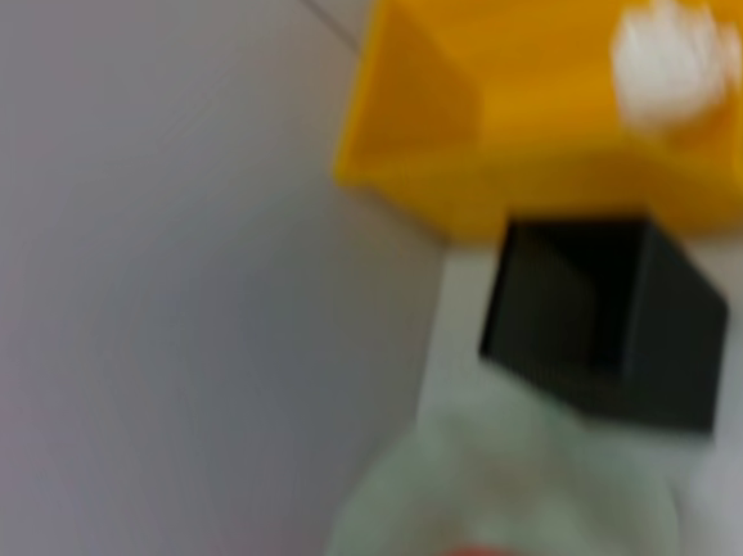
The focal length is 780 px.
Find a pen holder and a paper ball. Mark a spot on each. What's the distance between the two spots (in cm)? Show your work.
Pen holder: pixel (604, 319), depth ≈ 44.5 cm
Paper ball: pixel (674, 53), depth ≈ 43.0 cm
Gap in the image plane ≈ 15.0 cm
Depth gap = 44.5 - 43.0 = 1.5 cm
Distance = √(gap in the image plane² + depth gap²) = √(15.0² + 1.5²) = 15.1 cm
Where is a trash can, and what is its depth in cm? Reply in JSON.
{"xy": [531, 184], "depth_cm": 41.1}
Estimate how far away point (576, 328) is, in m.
0.427
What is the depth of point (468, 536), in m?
0.447
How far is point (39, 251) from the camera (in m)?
0.328
